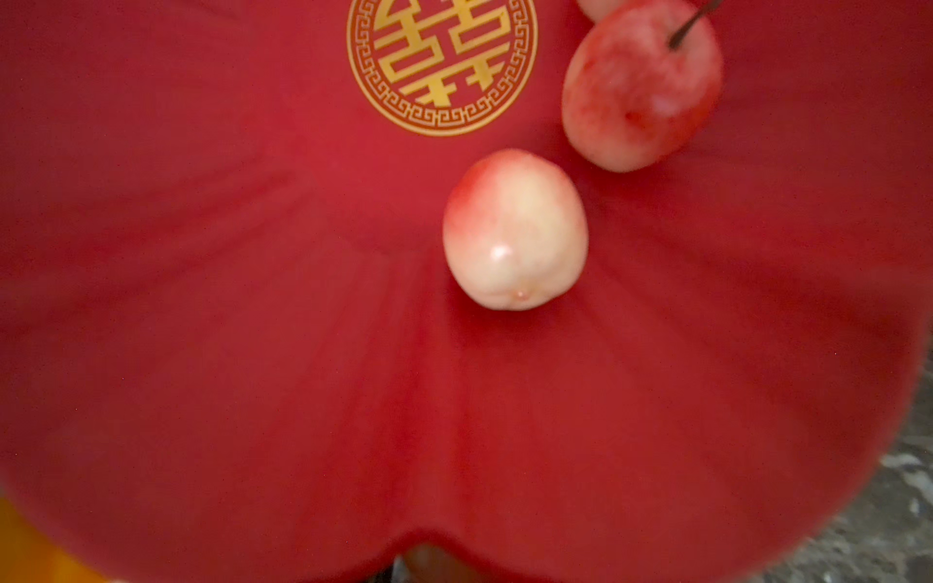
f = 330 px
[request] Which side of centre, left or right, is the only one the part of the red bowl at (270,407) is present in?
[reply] left
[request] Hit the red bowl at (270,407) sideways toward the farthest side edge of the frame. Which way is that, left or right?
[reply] right
